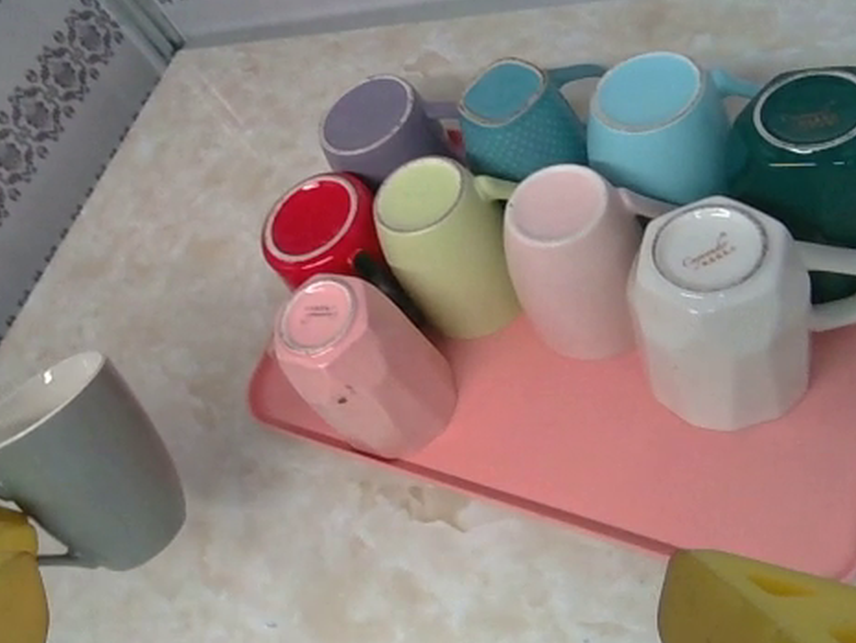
<question>Please work out how wide the pink mug at (359,362) is. Use millimeters. Leave out the unit.</question>
<answer>76</answer>
<question>At what distance from the camera does the white mug at (718,306) appear? Use millimeters. Leave out the unit.</question>
<answer>302</answer>
<question>What size is the pink mug at (359,362) along its longest edge? Use millimeters. Leave out the unit.</question>
<answer>125</answer>
<question>For this image, determine the depth of the pink mug at (359,362). Use millimeters. Leave out the unit.</question>
<answer>387</answer>
